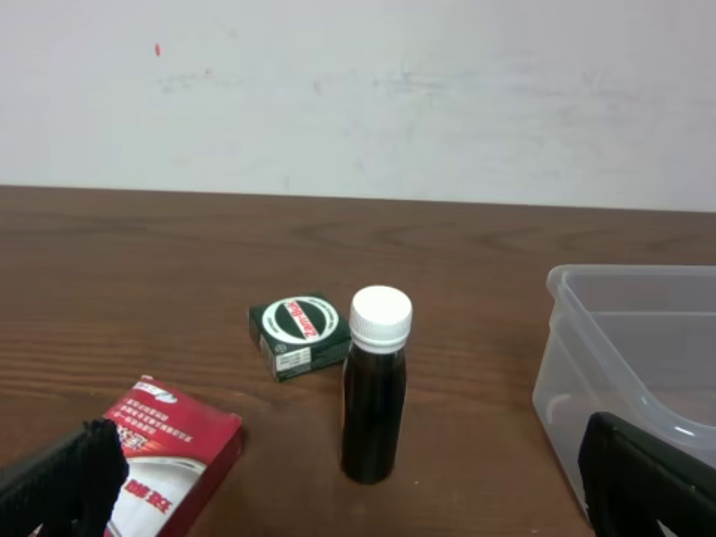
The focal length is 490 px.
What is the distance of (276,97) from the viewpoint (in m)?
0.554

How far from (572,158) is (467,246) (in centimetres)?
19.5

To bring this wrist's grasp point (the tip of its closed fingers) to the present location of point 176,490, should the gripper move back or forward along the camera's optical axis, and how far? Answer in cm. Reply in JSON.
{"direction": "forward", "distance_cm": 13.4}

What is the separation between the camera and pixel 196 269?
18.05 inches

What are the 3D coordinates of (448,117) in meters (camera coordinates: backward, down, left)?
(-0.571, -0.177, -0.105)

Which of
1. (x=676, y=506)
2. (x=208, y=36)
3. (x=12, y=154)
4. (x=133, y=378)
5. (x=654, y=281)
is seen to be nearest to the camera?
(x=676, y=506)

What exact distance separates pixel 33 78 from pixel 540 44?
570 mm

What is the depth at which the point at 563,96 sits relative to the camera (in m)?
0.562

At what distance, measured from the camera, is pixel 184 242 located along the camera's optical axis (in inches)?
19.68

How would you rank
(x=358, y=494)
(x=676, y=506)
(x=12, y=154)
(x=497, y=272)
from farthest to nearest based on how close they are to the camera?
(x=12, y=154) → (x=497, y=272) → (x=358, y=494) → (x=676, y=506)

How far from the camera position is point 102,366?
1.113 ft

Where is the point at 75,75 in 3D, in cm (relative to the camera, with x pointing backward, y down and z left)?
(-53.5, -21.9, 32.1)

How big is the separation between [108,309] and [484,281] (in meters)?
0.339

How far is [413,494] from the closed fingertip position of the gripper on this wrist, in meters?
0.204

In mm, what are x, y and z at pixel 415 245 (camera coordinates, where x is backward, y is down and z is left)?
(-523, -25, -61)

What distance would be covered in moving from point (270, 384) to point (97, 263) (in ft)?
0.786

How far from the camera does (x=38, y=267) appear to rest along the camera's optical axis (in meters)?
0.444

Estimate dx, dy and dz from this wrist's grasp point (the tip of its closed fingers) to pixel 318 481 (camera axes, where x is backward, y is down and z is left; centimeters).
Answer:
(-18.0, 8.8, 1.8)

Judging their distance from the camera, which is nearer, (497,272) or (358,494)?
(358,494)

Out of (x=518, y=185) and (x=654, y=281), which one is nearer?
(x=654, y=281)

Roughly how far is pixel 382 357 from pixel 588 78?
18.81 inches

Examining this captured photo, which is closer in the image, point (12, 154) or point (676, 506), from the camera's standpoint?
point (676, 506)

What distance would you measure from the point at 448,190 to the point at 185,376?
16.06 inches

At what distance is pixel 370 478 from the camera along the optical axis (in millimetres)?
272

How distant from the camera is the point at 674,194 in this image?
63.1cm

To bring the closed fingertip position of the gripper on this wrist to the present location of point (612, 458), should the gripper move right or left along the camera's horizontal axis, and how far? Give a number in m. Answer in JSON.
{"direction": "right", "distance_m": 0.049}

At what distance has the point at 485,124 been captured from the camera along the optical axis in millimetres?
576
